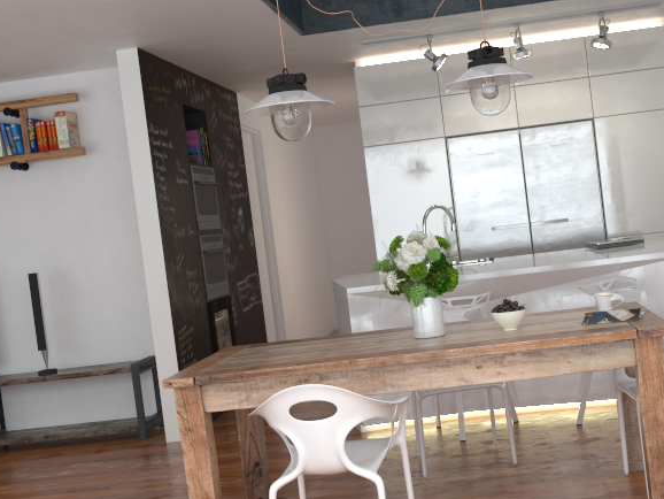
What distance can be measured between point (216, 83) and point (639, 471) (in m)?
5.09

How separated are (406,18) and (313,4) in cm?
61

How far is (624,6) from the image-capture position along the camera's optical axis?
6823mm

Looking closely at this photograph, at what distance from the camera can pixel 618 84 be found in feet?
24.7

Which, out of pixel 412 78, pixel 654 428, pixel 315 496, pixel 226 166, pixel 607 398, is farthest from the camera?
pixel 226 166

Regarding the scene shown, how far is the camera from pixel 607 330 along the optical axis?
12.0ft

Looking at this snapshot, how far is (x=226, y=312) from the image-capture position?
780 centimetres

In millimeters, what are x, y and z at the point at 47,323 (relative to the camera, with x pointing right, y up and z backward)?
(-1976, -518, -7269)

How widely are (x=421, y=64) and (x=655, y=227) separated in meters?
2.16

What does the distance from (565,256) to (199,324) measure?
2.58m

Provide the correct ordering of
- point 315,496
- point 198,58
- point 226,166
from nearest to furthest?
point 315,496 → point 198,58 → point 226,166

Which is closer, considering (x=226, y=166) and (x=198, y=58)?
(x=198, y=58)

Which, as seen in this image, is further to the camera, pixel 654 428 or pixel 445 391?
pixel 445 391

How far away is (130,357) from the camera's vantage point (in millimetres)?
7187

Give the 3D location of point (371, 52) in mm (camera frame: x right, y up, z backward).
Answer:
(299, 1475, -7638)

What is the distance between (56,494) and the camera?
552 centimetres

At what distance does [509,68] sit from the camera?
401 centimetres

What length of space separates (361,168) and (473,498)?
8396 mm

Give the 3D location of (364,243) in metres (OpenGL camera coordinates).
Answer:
(0.41, 0.08, -12.52)

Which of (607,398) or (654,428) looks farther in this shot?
(607,398)

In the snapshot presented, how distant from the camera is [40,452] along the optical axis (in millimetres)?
6845

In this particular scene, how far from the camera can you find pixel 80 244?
721 centimetres

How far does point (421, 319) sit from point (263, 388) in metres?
0.72
